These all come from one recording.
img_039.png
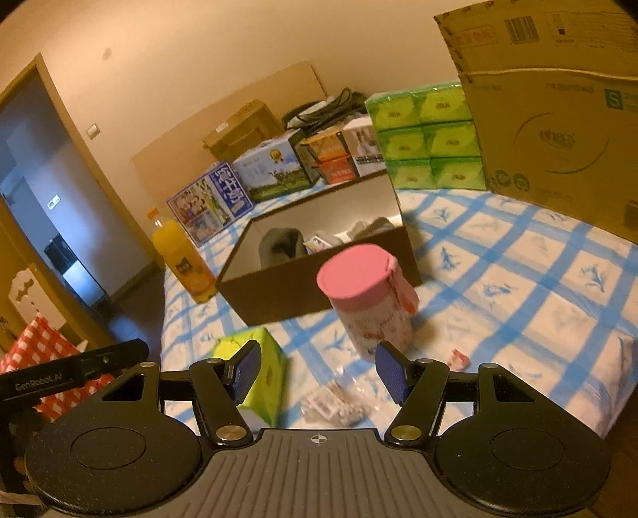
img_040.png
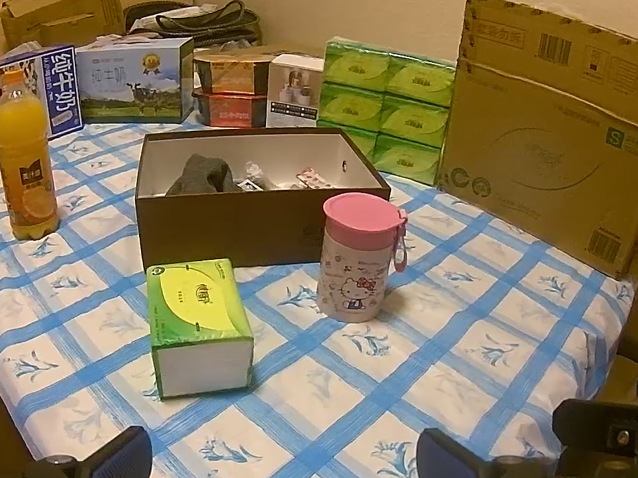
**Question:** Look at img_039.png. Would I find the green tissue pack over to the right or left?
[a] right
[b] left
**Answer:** a

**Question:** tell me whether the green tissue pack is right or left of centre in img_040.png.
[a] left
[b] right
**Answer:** a

